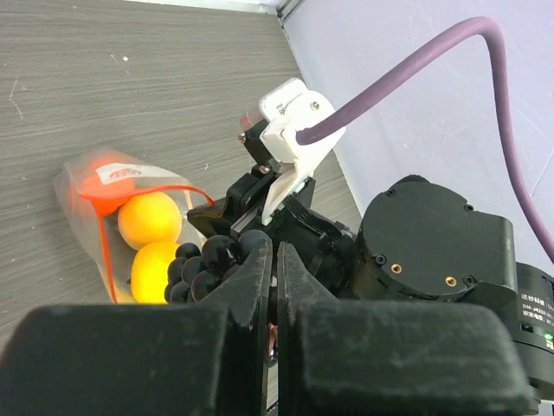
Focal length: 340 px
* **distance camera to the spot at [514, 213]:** 24.3 inches.
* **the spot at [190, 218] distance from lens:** 12.3 inches.
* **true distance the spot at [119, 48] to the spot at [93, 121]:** 5.5 inches.
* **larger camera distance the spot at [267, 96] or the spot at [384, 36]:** The spot at [384, 36].
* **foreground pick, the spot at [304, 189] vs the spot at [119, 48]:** The spot at [304, 189].
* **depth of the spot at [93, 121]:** 19.0 inches.
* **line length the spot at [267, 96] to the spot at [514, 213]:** 24.7 inches.
